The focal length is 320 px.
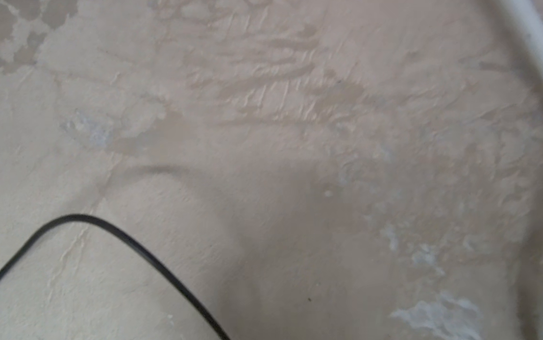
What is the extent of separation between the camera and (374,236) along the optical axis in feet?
0.423

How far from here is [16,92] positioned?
0.144m

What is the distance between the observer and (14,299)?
0.126 m

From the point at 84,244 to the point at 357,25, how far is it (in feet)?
0.471

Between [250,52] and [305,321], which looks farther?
[250,52]

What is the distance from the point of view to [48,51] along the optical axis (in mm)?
148

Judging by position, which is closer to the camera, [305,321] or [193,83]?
[305,321]

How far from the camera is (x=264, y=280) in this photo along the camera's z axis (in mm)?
126

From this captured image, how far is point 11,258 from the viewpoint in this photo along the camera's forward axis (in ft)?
0.426

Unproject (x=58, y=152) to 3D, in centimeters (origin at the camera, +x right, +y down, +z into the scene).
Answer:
(-9.3, -0.7, 13.9)

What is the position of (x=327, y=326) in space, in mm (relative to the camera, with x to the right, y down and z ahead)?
(22, 58, 122)

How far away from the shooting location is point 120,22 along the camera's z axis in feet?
0.491

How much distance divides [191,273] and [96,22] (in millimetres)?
112

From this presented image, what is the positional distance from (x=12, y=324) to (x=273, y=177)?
12.4cm

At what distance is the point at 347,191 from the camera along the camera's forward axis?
13.3 centimetres

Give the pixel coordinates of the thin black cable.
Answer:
[148, 256]

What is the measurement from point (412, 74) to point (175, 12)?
0.104 meters
